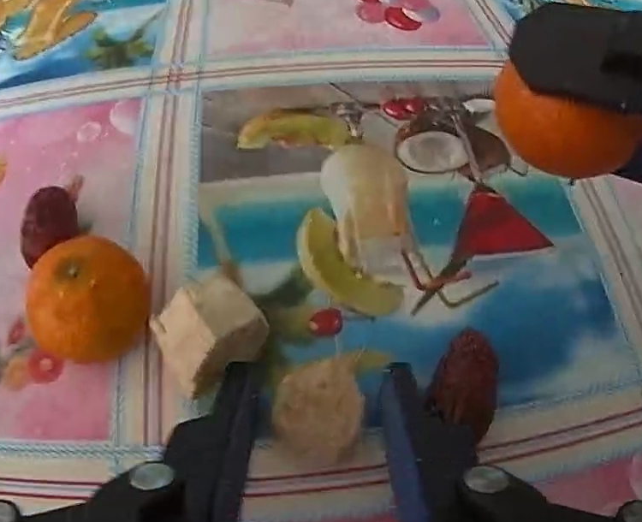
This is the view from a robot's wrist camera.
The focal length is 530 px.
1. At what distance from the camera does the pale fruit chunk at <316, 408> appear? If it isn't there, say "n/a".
about 0.109 m
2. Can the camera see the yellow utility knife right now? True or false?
false
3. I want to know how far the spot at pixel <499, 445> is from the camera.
about 0.116 m
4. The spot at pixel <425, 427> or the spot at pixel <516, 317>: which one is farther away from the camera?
the spot at pixel <516, 317>
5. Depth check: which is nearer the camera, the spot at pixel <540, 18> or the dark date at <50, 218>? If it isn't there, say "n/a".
the spot at pixel <540, 18>
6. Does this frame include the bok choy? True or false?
false
